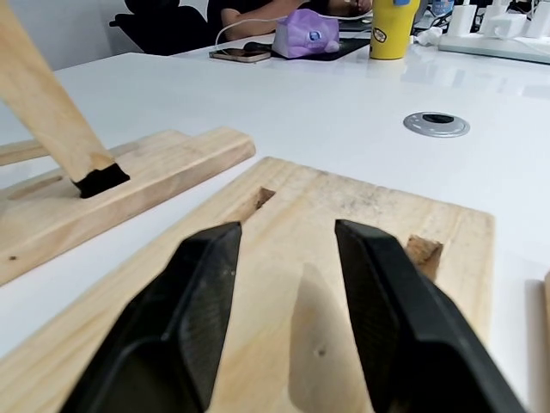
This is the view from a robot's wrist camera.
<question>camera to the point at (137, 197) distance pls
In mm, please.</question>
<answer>Roughly 175 millimetres.</answer>
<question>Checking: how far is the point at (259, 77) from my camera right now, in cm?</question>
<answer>That's 44.5 centimetres.</answer>
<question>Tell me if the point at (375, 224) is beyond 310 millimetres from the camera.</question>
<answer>no</answer>
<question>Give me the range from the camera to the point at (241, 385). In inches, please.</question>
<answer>Its depth is about 3.1 inches.</answer>
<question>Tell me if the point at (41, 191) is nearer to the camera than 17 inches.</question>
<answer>yes</answer>
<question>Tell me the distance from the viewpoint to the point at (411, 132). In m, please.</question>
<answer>The depth is 0.257 metres.</answer>
